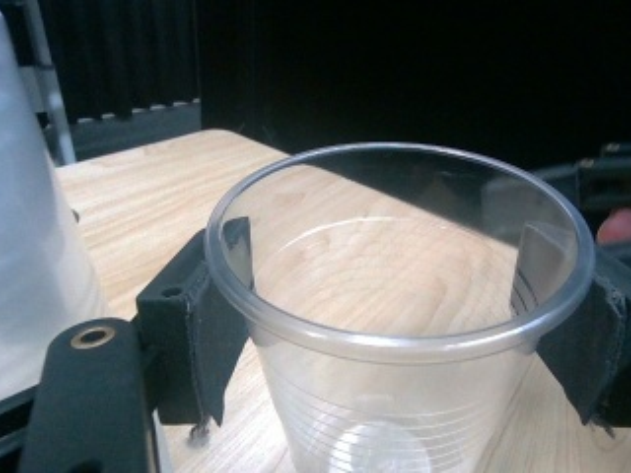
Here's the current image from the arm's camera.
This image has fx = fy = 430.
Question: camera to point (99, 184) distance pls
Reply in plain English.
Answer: The camera's distance to point (99, 184) comes out to 400 mm.

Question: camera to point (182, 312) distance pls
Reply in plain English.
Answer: The camera's distance to point (182, 312) comes out to 69 mm.

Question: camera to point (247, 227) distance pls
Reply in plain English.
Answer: The camera's distance to point (247, 227) comes out to 94 mm.

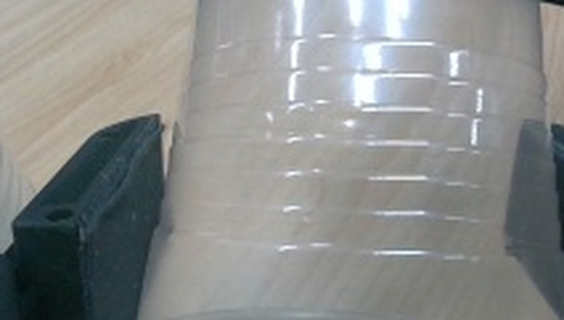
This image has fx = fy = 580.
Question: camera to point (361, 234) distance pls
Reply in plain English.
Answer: The camera's distance to point (361, 234) comes out to 75 mm.

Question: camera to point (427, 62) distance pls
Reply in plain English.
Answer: The camera's distance to point (427, 62) comes out to 79 mm.

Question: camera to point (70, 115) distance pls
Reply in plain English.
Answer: The camera's distance to point (70, 115) comes out to 309 mm.

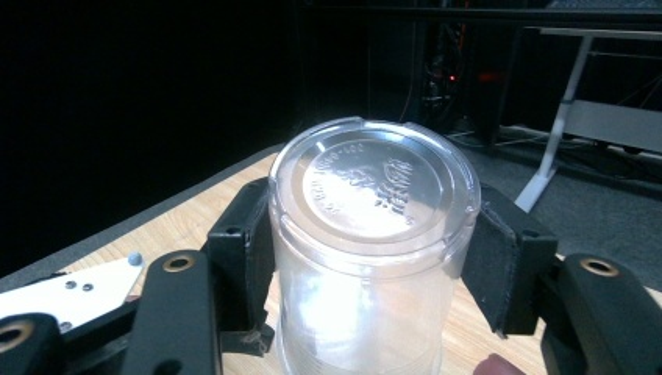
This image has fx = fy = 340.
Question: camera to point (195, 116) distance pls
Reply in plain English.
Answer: The camera's distance to point (195, 116) comes out to 1218 mm.

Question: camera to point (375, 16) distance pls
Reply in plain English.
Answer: The camera's distance to point (375, 16) comes out to 1182 mm.

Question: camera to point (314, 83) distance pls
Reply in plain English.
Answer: The camera's distance to point (314, 83) comes out to 1526 mm.

